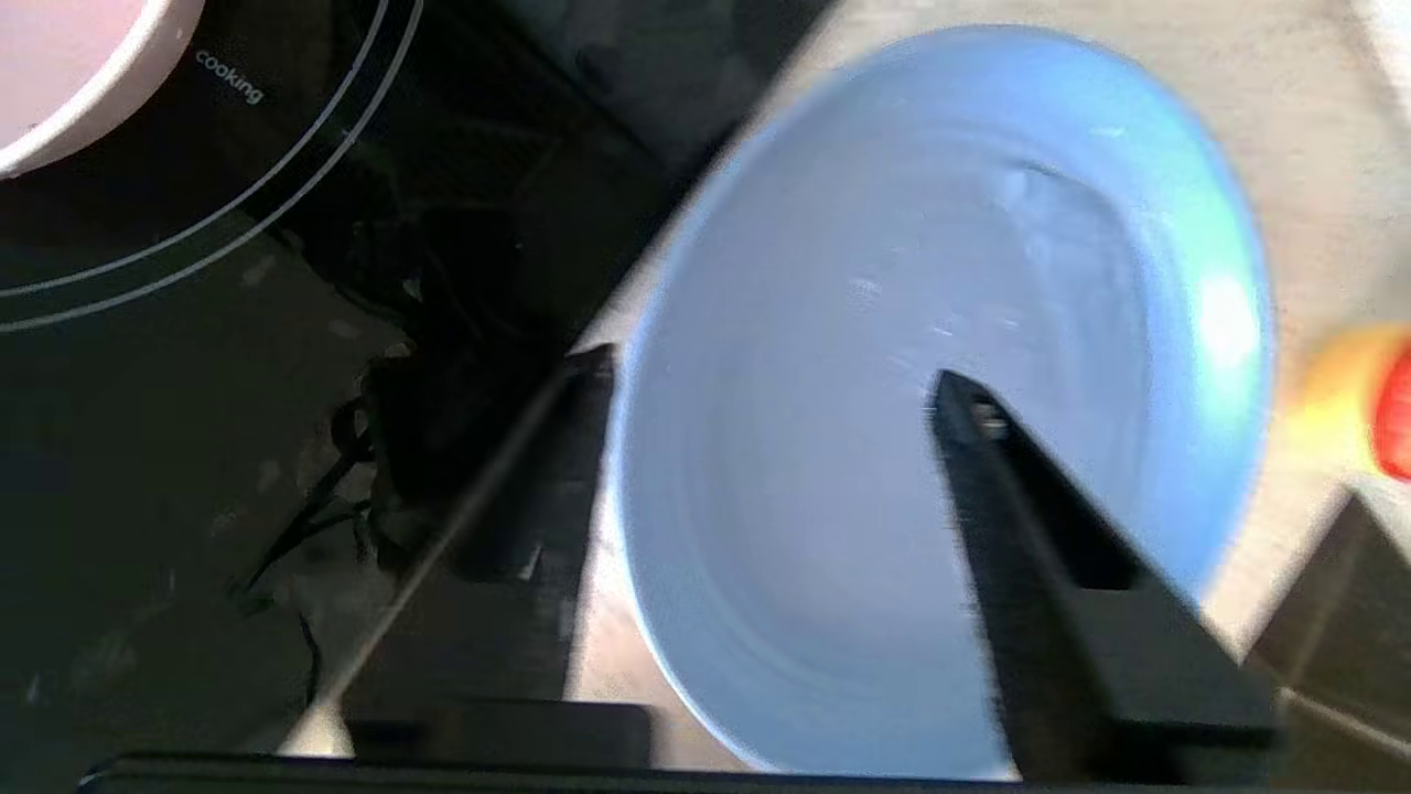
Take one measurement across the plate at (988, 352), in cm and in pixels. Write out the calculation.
True span: about 20.7 cm
Endpoints: (656, 658), (1214, 145)
Apparent span = sqrt((1214 - 656)^2 + (658 - 145)^2) = 758 px
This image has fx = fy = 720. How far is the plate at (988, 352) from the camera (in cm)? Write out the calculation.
Distance from the camera = focal length * true span / apparent span = 720 * 20.7 / 758 = 19.7 cm
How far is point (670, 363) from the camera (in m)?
0.18
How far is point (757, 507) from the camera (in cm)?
19.5
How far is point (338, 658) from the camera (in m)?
0.17
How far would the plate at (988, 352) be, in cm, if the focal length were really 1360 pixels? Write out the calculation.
Distance from the camera = focal length * true span / apparent span = 1360 * 20.7 / 758 = 37.1 cm
